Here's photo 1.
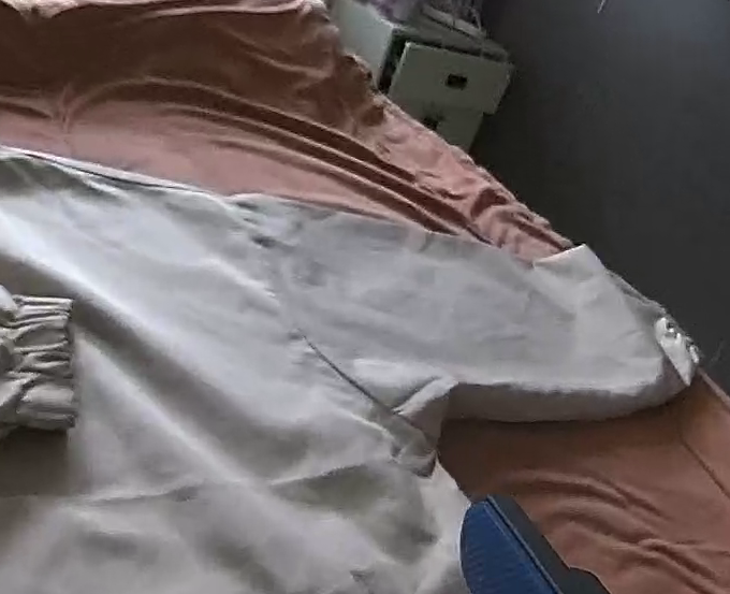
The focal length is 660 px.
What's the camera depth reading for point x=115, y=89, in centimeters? Around 66.9 centimetres
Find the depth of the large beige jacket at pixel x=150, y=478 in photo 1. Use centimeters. Around 32.0 centimetres
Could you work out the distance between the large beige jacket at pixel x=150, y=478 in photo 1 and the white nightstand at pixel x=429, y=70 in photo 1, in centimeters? Around 137.6 centimetres
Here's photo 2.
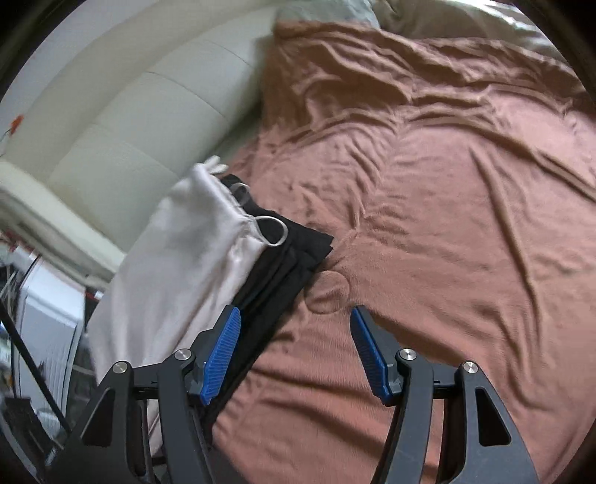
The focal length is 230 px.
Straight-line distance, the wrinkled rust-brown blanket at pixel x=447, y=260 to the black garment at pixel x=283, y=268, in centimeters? Around 17.5 centimetres
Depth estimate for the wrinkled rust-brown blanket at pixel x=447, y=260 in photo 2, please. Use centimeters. Around 19.6 centimetres
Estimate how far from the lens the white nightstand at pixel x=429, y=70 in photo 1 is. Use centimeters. Around 151.4 centimetres
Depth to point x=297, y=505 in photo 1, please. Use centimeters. Around 33.7 centimetres
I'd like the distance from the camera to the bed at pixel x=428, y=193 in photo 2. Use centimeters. Around 24.7 centimetres
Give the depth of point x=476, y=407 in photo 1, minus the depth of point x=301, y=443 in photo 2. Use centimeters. 28.7 centimetres
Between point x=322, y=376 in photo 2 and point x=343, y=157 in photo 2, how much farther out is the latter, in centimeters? Around 16.1 centimetres
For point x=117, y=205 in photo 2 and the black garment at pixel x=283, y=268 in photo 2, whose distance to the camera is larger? Point x=117, y=205 in photo 2
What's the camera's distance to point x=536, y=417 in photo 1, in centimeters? Around 47.9 centimetres
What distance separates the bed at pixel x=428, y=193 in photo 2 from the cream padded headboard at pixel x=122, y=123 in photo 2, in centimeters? Around 69.0 centimetres
